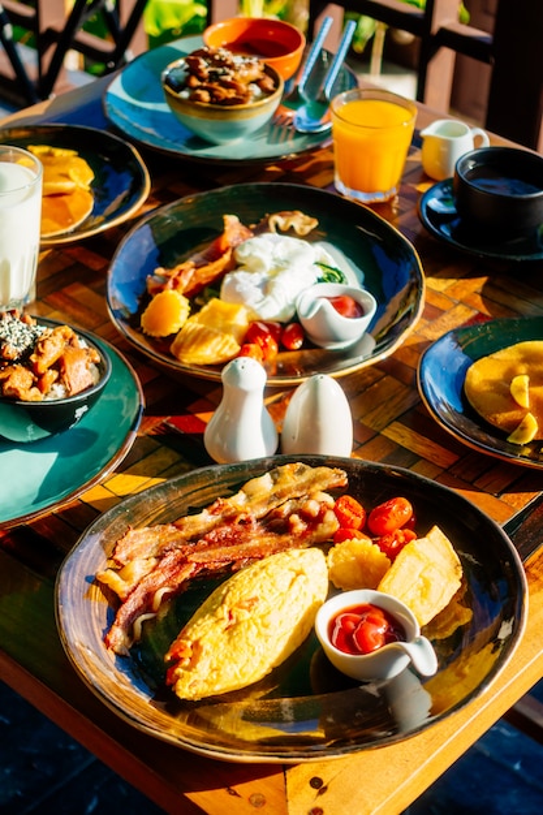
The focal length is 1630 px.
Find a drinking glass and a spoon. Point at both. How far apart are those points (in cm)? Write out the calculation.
Drinking glass: at (370, 142), depth ≈ 130.6 cm
Spoon: at (320, 104), depth ≈ 145.3 cm
Difference across the image ≈ 6.7 cm
Depth difference = 145.3 − 130.6 = 14.7 cm
Total distance = √(difference across the image² + depth difference²) = √(6.7² + 14.7²) = 16.2 cm
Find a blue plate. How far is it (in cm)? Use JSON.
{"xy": [306, 678], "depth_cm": 98.2}
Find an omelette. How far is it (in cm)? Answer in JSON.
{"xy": [249, 625], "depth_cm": 98.1}
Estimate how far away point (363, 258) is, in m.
1.27
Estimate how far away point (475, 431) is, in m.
1.12
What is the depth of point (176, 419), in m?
1.15
